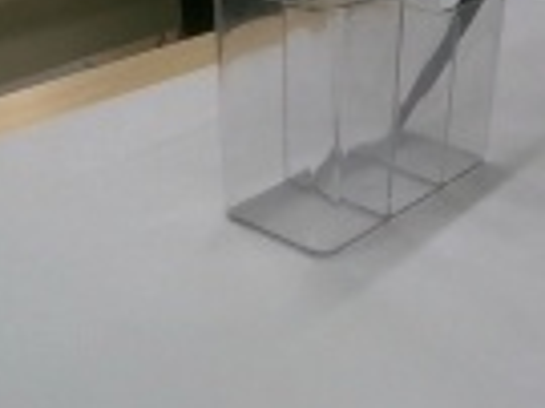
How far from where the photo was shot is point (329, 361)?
290 millimetres

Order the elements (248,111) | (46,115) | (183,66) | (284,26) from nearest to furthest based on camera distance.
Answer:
(284,26) < (248,111) < (46,115) < (183,66)

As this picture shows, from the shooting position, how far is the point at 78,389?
0.920ft

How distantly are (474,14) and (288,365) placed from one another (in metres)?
0.175

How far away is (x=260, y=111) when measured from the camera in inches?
13.48

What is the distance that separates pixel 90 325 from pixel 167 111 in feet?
0.648

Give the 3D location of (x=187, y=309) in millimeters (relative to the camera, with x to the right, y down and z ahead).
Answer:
(-30, 38, 319)

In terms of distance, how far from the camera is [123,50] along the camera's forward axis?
2.001 metres

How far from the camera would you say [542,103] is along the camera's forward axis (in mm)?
493

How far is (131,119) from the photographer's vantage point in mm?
478

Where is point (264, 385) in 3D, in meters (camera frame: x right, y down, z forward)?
(-0.002, 0.058, 0.280)

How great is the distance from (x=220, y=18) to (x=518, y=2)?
16.18 inches

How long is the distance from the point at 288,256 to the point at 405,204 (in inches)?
2.49

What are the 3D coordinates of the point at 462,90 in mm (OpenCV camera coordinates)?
(84, -50, 384)

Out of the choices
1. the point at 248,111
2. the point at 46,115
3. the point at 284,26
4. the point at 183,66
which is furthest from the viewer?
the point at 183,66

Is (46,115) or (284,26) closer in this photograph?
(284,26)

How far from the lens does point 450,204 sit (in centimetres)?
38.7

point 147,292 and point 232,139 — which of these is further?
point 232,139

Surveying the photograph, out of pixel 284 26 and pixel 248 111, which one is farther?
pixel 248 111

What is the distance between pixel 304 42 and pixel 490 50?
0.372 feet

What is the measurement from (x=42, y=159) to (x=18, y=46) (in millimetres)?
1450

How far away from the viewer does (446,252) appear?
35.2 centimetres

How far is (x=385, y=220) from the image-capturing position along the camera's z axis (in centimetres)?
37.3
